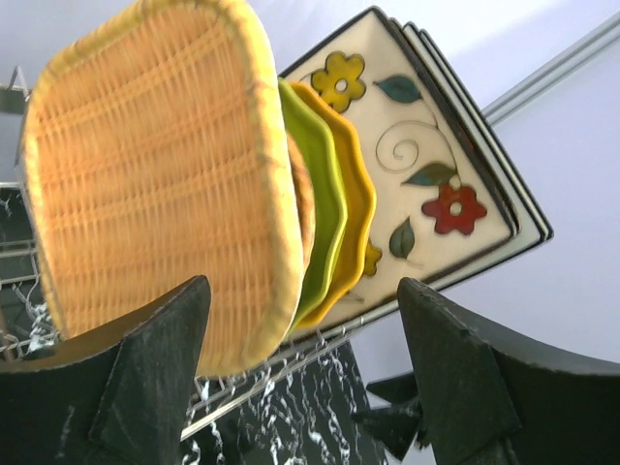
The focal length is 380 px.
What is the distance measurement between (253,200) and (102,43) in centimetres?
13.6

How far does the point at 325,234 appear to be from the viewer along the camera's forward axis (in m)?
0.227

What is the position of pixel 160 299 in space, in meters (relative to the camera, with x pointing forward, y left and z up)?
(0.113, 0.045, -0.019)

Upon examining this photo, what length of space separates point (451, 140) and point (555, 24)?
1.599 ft

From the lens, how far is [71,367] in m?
0.061

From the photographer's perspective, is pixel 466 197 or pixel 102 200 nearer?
pixel 102 200

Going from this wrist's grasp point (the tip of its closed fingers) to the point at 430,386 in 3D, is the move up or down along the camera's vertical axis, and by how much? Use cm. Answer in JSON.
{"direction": "down", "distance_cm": 2.6}

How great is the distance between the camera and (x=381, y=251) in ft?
0.972

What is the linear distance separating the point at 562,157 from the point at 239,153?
66.9 centimetres

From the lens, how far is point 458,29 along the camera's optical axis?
53.4 cm

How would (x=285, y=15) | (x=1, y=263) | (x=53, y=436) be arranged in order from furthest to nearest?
(x=1, y=263)
(x=285, y=15)
(x=53, y=436)

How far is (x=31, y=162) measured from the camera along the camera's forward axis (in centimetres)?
25.0

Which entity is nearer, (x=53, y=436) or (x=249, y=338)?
(x=53, y=436)

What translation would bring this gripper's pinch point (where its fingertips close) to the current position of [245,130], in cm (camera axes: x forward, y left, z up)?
(2.6, 2.9, 6.8)

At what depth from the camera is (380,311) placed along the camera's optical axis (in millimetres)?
293

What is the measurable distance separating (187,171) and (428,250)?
177 mm

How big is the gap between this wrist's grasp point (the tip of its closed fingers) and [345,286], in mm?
111

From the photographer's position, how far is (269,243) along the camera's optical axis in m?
0.170

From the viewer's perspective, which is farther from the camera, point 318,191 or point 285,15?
point 285,15

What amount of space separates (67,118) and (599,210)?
72.3cm

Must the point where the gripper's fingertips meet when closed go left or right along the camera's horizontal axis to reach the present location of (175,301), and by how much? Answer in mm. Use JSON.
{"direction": "left", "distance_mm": 38}

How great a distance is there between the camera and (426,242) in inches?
11.05

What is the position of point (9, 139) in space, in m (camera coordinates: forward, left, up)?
(0.482, 0.390, 0.125)

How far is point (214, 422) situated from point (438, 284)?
486 millimetres

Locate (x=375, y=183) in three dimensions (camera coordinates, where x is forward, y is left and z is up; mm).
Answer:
(301, -51, 42)

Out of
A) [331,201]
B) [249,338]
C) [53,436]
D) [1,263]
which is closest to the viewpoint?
[53,436]

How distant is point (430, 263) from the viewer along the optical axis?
27.7 centimetres
